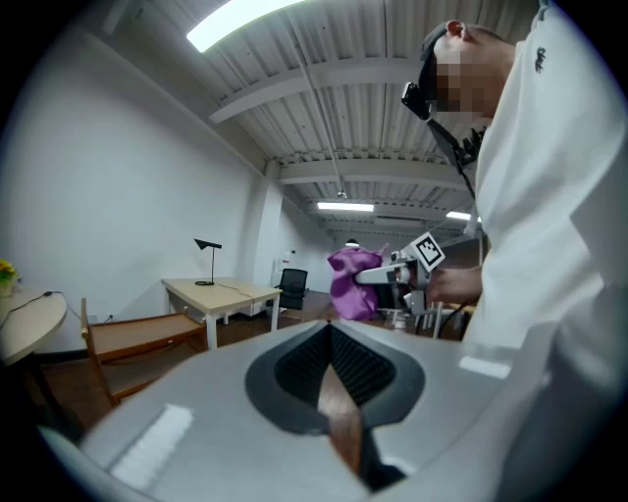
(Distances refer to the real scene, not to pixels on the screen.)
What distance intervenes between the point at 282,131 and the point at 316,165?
0.858 m

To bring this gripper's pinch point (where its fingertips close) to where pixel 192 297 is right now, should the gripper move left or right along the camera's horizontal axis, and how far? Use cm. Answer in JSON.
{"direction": "left", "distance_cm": 93.6}

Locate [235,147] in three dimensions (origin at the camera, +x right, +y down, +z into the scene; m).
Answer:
(-1.126, -1.406, 1.654)

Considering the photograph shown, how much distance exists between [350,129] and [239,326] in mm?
3192

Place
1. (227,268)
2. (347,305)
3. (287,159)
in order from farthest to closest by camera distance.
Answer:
1. (287,159)
2. (227,268)
3. (347,305)

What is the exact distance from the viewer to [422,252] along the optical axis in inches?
9.59

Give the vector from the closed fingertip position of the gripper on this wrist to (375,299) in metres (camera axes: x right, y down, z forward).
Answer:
(0.098, 0.038, 0.141)

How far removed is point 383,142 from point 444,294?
7.810ft

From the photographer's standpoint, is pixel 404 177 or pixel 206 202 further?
pixel 404 177

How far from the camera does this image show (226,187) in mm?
1779

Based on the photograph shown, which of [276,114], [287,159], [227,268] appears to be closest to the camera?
[276,114]

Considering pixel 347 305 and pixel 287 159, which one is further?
pixel 287 159

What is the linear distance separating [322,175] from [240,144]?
1392 millimetres

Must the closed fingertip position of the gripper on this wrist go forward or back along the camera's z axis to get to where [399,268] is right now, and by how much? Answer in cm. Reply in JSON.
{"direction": "forward", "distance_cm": 13.5}

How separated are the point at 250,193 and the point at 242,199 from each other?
0.742ft

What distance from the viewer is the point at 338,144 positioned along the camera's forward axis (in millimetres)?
2007

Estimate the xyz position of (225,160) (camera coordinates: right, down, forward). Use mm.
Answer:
(-1250, -1219, 1658)

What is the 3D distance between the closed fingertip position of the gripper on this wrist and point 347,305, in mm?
160

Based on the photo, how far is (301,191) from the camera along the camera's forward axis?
400.3 centimetres

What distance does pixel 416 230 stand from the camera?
461.6cm

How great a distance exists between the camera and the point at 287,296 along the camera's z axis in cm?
240.1

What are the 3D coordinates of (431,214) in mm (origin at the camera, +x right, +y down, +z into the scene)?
(3158, -969, 3439)

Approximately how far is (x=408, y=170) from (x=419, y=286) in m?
2.540

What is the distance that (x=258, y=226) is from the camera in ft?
7.486

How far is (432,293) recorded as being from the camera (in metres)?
0.246

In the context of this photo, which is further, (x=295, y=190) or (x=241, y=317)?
(x=295, y=190)

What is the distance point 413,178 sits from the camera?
6.483 ft
